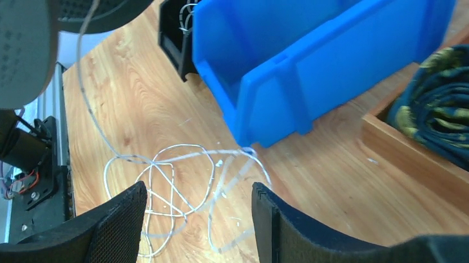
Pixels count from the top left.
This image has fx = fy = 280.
The direction the wooden compartment tray at (459, 186) must move sideways to be horizontally centred in the image is left.
The sideways direction that takes the gripper away from the blue bin at (292, 54) is left.
